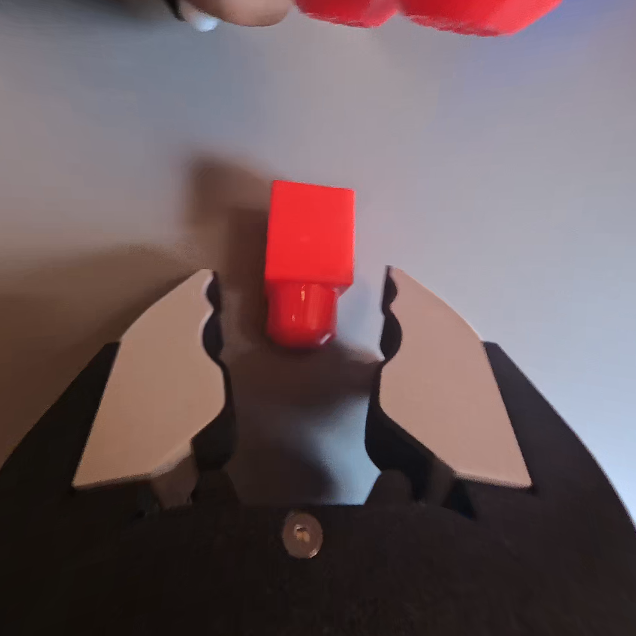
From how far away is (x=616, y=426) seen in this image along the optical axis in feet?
0.547

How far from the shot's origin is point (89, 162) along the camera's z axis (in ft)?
0.469

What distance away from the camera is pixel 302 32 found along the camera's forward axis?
0.177 m

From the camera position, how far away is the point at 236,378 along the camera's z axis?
5.47 inches

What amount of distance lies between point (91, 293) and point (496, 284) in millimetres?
180

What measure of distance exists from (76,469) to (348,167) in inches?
6.18

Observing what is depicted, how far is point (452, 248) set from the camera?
0.169 m

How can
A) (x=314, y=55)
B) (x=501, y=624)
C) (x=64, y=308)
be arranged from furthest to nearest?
1. (x=314, y=55)
2. (x=64, y=308)
3. (x=501, y=624)

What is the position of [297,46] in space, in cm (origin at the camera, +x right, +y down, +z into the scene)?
(-1.2, -14.7, 17.4)

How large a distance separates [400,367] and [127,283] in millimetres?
114

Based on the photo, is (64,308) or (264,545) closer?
(264,545)

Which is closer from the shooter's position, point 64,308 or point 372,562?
point 372,562

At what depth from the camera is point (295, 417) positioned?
0.141 meters

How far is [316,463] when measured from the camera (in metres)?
0.139

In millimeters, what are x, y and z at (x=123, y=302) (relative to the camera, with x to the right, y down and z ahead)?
(-79, -7, 136)

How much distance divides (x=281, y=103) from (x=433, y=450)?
6.71 inches

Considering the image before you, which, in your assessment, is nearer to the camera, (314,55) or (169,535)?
(169,535)

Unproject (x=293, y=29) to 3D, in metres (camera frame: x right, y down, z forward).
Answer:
(-0.014, -0.158, 0.176)

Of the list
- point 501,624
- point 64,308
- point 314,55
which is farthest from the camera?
point 314,55

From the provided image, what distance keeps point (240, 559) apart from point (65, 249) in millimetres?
140

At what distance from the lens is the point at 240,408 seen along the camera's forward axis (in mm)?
137

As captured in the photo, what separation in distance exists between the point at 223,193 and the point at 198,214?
1.5 cm

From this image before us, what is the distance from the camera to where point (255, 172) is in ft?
0.514
